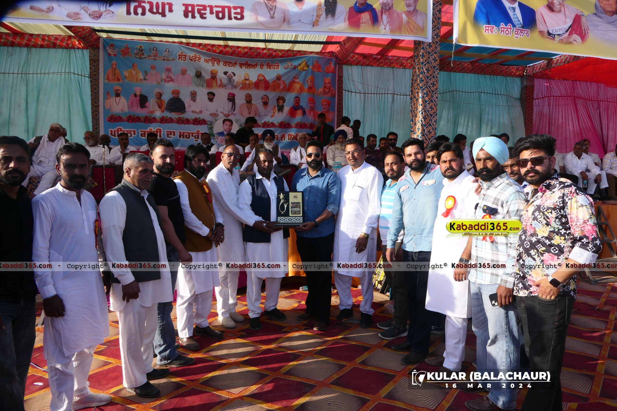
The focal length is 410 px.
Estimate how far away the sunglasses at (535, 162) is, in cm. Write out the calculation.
Opposite edges: (516, 160), (550, 156)
Real span ≈ 19.0 cm
Span in pixels = √((550 − 516)² + (160 − 156)²) = 34 px
Depth = focal length × real span / span in pixels = 410 × 19.0 / 34 = 229.1 cm
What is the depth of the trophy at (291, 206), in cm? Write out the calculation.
Opposite edges: (289, 191), (289, 226)
Real span ≈ 32.0 cm
Span in pixels = 226 − 191 = 35 px
Depth = focal length × real span / span in pixels = 410 × 32.0 / 35 = 374.9 cm
